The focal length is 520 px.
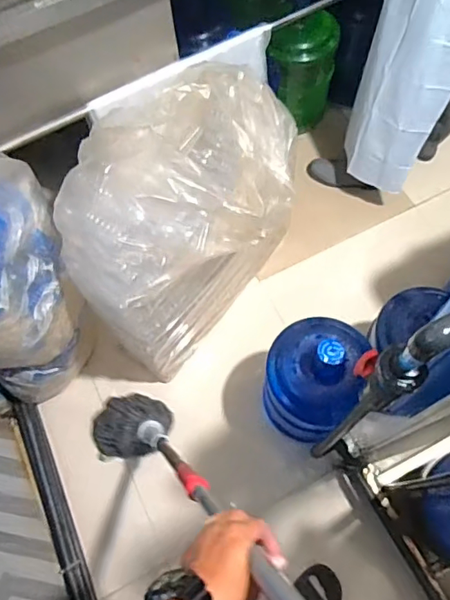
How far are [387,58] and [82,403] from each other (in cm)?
123.7

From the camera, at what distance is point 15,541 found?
140.3 centimetres

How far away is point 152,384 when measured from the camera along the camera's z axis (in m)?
1.53

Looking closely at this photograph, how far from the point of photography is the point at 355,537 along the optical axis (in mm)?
1377

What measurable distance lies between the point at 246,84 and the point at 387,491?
41.36 inches

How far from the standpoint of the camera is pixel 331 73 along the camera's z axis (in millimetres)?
1674

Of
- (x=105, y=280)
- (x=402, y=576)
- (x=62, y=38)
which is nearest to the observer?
(x=105, y=280)

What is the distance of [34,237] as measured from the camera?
107.0cm

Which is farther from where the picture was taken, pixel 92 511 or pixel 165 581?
pixel 92 511

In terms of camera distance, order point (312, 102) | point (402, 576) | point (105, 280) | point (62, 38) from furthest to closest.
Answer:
point (312, 102)
point (402, 576)
point (62, 38)
point (105, 280)

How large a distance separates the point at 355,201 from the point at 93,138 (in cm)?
95.1

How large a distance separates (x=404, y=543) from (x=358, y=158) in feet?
3.51

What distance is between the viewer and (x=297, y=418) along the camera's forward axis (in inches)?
49.25

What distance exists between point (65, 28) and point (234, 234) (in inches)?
22.86

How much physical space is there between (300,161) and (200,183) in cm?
89.9

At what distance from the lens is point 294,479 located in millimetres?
1477

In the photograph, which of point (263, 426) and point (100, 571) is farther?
point (263, 426)

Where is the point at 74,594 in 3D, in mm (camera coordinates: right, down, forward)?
(-377, 737, 1319)

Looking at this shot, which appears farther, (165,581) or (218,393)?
(218,393)

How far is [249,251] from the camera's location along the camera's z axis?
1.47 m

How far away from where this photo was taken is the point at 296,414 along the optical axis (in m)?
1.24

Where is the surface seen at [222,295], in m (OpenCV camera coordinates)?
(-0.007, -0.014, 1.469)

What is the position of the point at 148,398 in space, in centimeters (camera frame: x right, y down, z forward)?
(-21.9, 28.2, 148.9)
